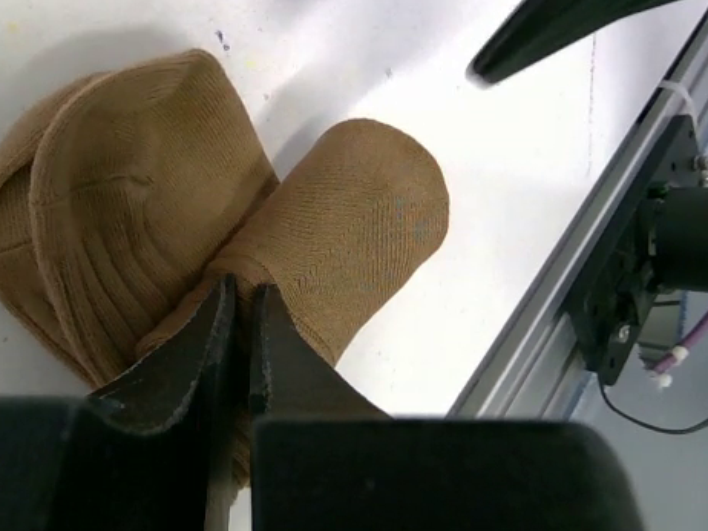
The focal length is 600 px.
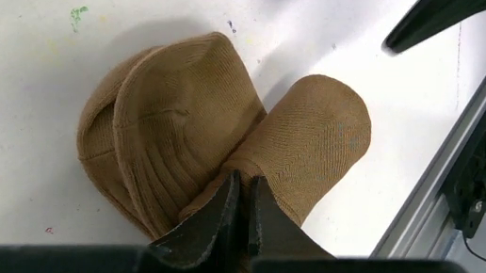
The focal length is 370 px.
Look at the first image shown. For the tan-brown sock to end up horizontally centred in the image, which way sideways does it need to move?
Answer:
Right
